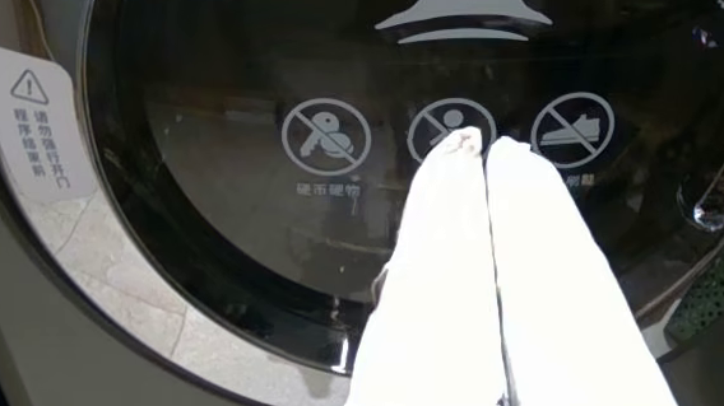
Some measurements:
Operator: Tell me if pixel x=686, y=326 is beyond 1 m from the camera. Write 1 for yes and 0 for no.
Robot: 0
